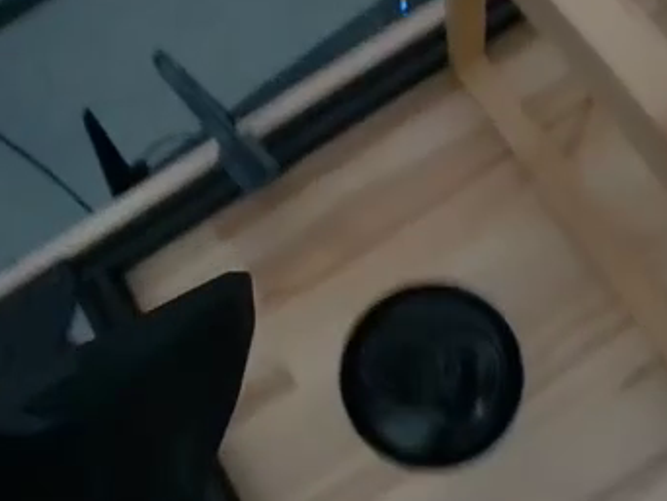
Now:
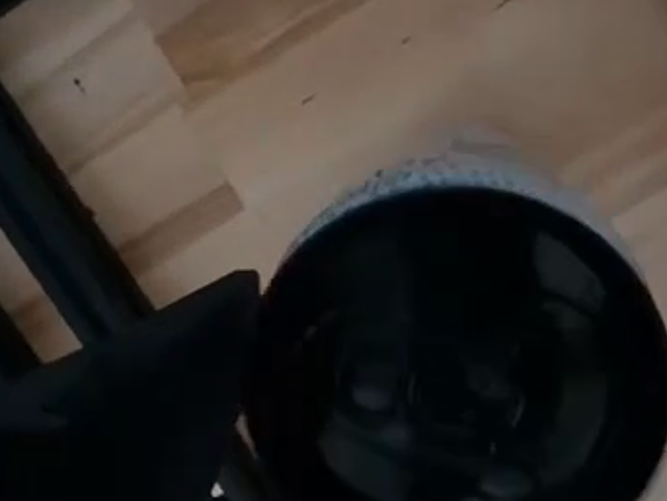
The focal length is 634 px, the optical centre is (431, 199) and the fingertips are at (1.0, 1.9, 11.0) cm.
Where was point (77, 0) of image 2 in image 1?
[198, 248]
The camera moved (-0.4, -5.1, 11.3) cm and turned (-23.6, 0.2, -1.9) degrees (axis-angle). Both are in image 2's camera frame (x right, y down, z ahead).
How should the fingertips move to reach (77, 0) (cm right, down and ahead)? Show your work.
Same point in image 1: (198, 248)
Lens distortion: small
Without the rotation = (198, 248) rotated by (23.6, -0.2, 1.9) degrees = (185, -30)
Parallax in x = 185 − 77 = 108 px
Pixels from centre = 185 − 431 = -246 px
Depth = (focal length × move right − pixels from centre × move ahead) ÷ parallax = (634 × (-0.4) − (-246) × 11.3) ÷ 108 = (-253.6 − (-2779.8)) ÷ 108 = 2526.2 ÷ 108 = 23.4 cm
Right of the camera = (x − centre x) × depth ÷ focal length = (77 − 431) × 23.4 ÷ 634 = -13.1 cm
Down from the camera = (y − centre y) × depth ÷ focal length = (0 − 199) × 23.4 ÷ 634 = -7.3 cm
From the fingertips = (right, down, depth) − fingertips = (-13.1, -7.3, 23.4) − (1.0, 1.9, 11.0) = (-14.1, -9.2, 12.4) cm
Between the fingers? no
